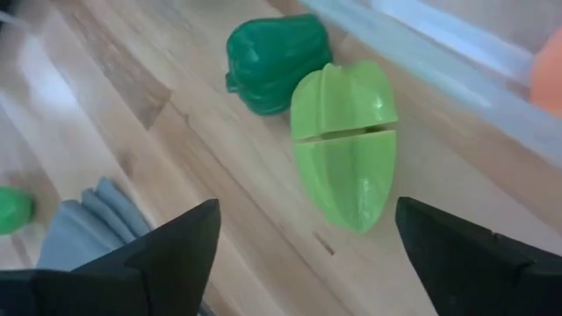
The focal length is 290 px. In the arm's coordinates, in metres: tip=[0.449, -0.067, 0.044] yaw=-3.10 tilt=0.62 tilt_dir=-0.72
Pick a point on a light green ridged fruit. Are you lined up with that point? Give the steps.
Light green ridged fruit: pixel (346, 154)
Where the gripper would land if lowered vertically: (326, 203)
Error right in the image ≈ 0.010 m
Error up in the image ≈ 0.021 m
Image right, in the arm's axes = (cos(yaw), sin(yaw)) = (cos(-3.10), sin(-3.10)) = (-0.999, -0.042)
Image up, in the arm's axes = (-sin(yaw), cos(yaw)) = (0.042, -0.999)
Move = error right * image right + error up * image up = 0.010 * (-0.999, -0.042) + 0.021 * (0.042, -0.999) = (-0.009, -0.021) m
Target = tip + move = (0.449, -0.067) + (-0.009, -0.021) = (0.440, -0.088) m
Length of the move = sqrt((-0.009)^2 + (-0.021)^2) = 0.023 m
Lined up (within 0.02 m)? 0.023 >= 0.02, so no
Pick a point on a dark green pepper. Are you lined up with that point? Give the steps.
Dark green pepper: pixel (277, 61)
Where the gripper would land if lowered vertically: (326, 203)
Error right in the image ≈ -0.022 m
Error up in the image ≈ 0.066 m
Image right, in the arm's axes = (cos(yaw), sin(yaw)) = (cos(-3.10), sin(-3.10)) = (-0.999, -0.042)
Image up, in the arm's axes = (-sin(yaw), cos(yaw)) = (0.042, -0.999)
Move = error right * image right + error up * image up = -0.022 * (-0.999, -0.042) + 0.066 * (0.042, -0.999) = (0.025, -0.065) m
Target = tip + move = (0.449, -0.067) + (0.025, -0.065) = (0.474, -0.132) m
Length of the move = sqrt(0.025^2 + (-0.065)^2) = 0.070 m
Lined up (within 0.02 m)? 0.070 >= 0.02, so no
